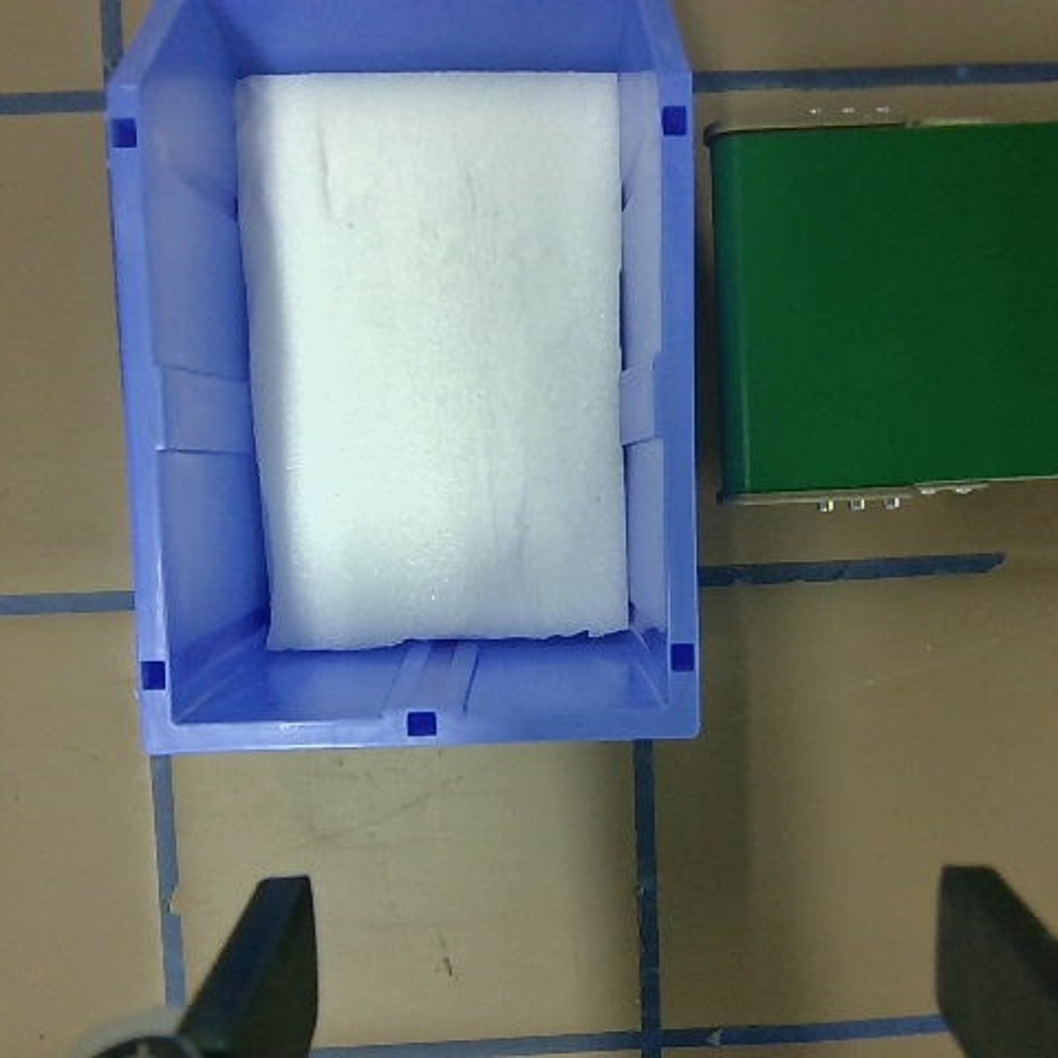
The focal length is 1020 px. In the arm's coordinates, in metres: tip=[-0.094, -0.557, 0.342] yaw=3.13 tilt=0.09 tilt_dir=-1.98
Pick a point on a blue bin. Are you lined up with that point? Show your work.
Blue bin: pixel (217, 693)
Where the gripper would land: (547, 637)
Error right in the picture ≈ -0.134 m
Error up in the picture ≈ -0.011 m
Picture right, in the arm's axes = (cos(yaw), sin(yaw)) = (cos(3.13), sin(3.13)) = (-1.000, 0.012)
Picture up, in the arm's axes = (-sin(yaw), cos(yaw)) = (-0.012, -1.000)
Move = error right · picture right + error up · picture up = -0.134 · (-1.000, 0.012) + (-0.011) · (-0.012, -1.000) = (0.134, 0.009) m
Target = tip + move = (-0.094, -0.557) + (0.134, 0.009) = (0.040, -0.548) m
Distance to move = √(0.134² + 0.009²) = 0.134 m
Lined up (within 0.02 m)? 0.134 ≥ 0.02, so no
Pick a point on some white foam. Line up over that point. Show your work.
White foam: pixel (433, 214)
Where the gripper would land: (547, 637)
Error right in the picture ≈ -0.049 m
Error up in the picture ≈ 0.193 m
Picture right, in the arm's axes = (cos(yaw), sin(yaw)) = (cos(3.13), sin(3.13)) = (-1.000, 0.012)
Picture up, in the arm's axes = (-sin(yaw), cos(yaw)) = (-0.012, -1.000)
Move = error right · picture right + error up · picture up = -0.049 · (-1.000, 0.012) + 0.193 · (-0.012, -1.000) = (0.047, -0.194) m
Target = tip + move = (-0.094, -0.557) + (0.047, -0.194) = (-0.047, -0.751) m
Distance to move = √(0.047² + (-0.194)²) = 0.200 m
Lined up before moving (within 0.02 m)? 0.200 ≥ 0.02, so no
